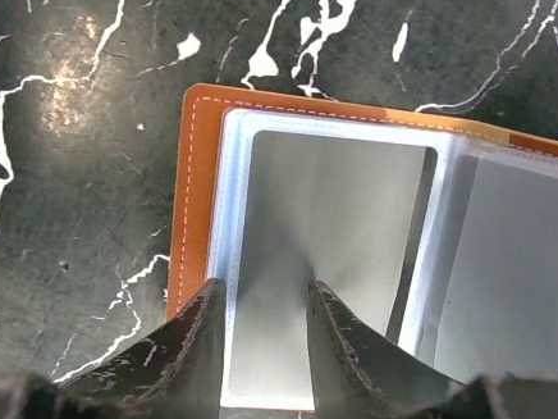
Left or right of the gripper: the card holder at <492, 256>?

Pretty sure it's right.

